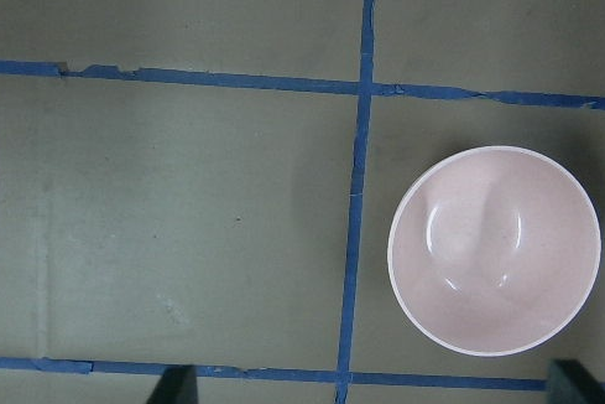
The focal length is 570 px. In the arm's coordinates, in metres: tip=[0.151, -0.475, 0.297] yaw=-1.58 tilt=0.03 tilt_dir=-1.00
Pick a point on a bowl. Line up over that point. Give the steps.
Bowl: at (496, 248)
Where the gripper would land: (331, 214)
Offset right in the picture ~ 0.131 m
Offset up in the picture ~ -0.030 m
Picture right, in the arm's axes = (cos(yaw), sin(yaw)) = (cos(-1.58), sin(-1.58)) = (-0.009, -1.000)
Picture up, in the arm's axes = (-sin(yaw), cos(yaw)) = (1.000, -0.009)
Move = offset right * picture right + offset up * picture up = 0.131 * (-0.009, -1.000) + (-0.030) * (1.000, -0.009) = (-0.031, -0.131) m
Target = tip + move = (0.151, -0.475) + (-0.031, -0.131) = (0.120, -0.606) m
Length of the move = sqrt((-0.031)**2 + (-0.131)**2) = 0.135 m
Lined up before moving (within 0.02 m)? 0.135 >= 0.02, so no
